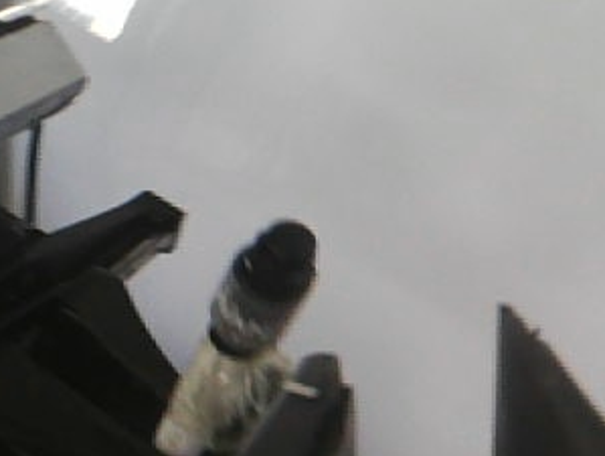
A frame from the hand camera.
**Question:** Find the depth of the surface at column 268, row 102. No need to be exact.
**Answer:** 57 cm.

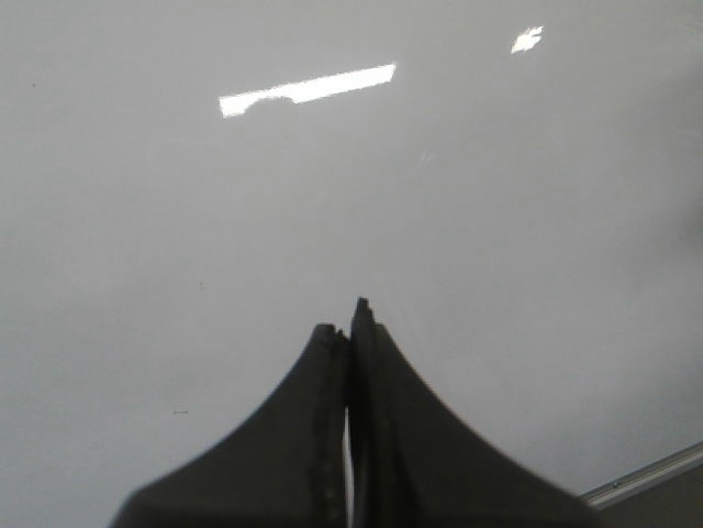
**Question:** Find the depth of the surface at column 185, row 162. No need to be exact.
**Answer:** 28 cm.

